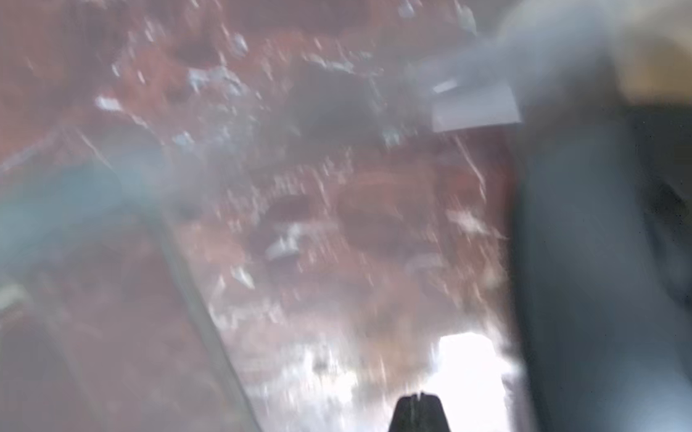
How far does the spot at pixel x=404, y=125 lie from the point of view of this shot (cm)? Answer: 17.0 cm
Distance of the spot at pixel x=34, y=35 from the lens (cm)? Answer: 16.5 cm
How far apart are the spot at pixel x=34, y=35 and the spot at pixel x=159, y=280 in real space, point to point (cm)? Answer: 9.4 cm
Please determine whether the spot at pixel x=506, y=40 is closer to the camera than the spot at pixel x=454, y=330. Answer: yes
